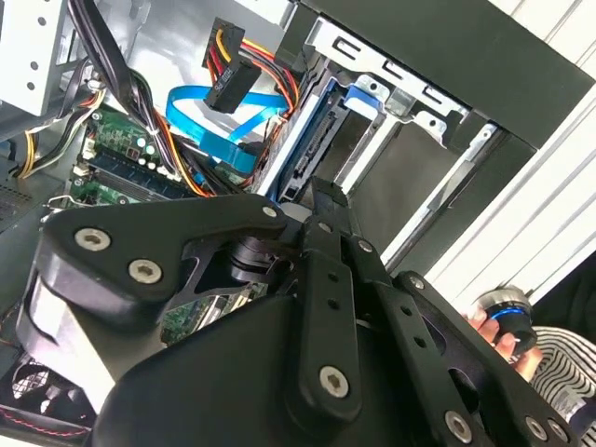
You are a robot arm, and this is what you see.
Distance from camera: which is greater, the spot at (350, 300) or the spot at (255, 251)?
Answer:
The spot at (255, 251)
Measure the spot at (352, 338) to the spot at (166, 271), straight line.
Answer:
0.041 m
Of the spot at (352, 338) and the spot at (442, 226), which one is farther from the camera?
Answer:
The spot at (442, 226)
Measure the spot at (255, 251) to the spot at (350, 300), straight line.
Answer:
0.035 m
